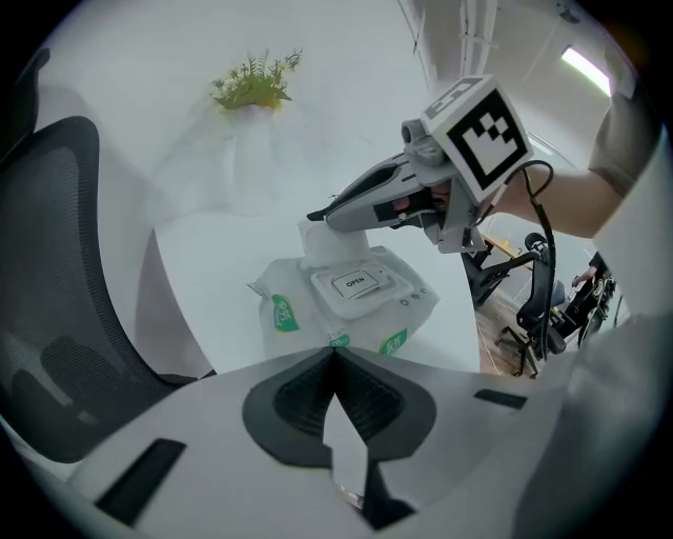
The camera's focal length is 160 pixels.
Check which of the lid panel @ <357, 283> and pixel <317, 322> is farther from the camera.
lid panel @ <357, 283>

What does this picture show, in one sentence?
A hand-held gripper holds a white wipe at the opening of a wipes pack on a white table, with your own dark gripper jaws in the foreground.

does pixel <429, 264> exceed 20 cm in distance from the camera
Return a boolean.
True

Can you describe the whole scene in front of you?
A white table holds a soft pack of wipes with a lid, and a hand-held gripper with a black-and-white patterned cube on it reaches in from the right to hold a white wipe above the pack. A vase of greenery and yellow flowers stands behind the pack, and a black mesh chair is on the left. More office chairs and part of a person are visible in the background on the right.

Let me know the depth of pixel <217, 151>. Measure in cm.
27.8

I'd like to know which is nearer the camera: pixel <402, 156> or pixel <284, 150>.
pixel <402, 156>

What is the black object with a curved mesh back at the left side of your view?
An office chair.

